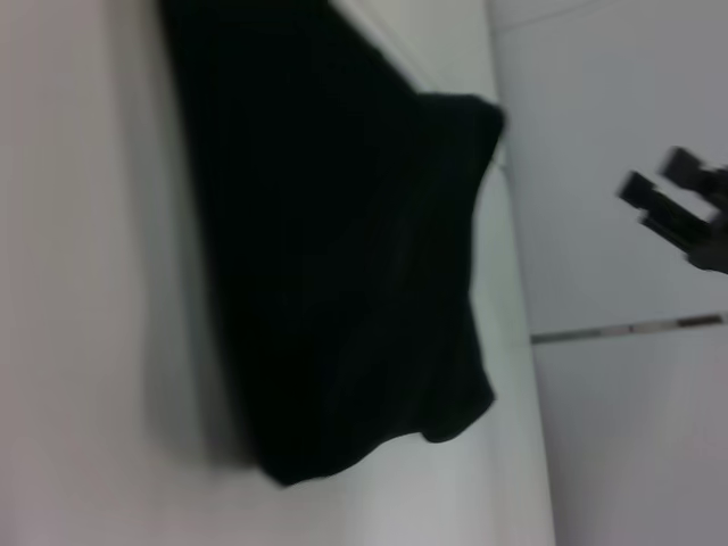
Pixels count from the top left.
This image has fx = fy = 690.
Prompt: What's the distance to pixel (441,457) from the camera position? A rough figure will do. Reply in plain English.
Response: Around 19 inches.

Prompt: How far is pixel (572,336) to pixel (531,125)? A rough figure will do. Reply in plain English.
Response: Somewhere around 10 inches.

Prompt: Which is the far one, pixel (97,64) or pixel (523,159)? Reply in plain English.
Response: Pixel (523,159), I'd say.

Prompt: I'm checking: pixel (502,193) further than 70 inches from the camera? Answer yes or no.
Response: No

Prompt: How far is pixel (572,336) beyond pixel (48,146) as seen from the camera? A rough figure will do. Reply in plain English.
Response: Something like 23 inches.

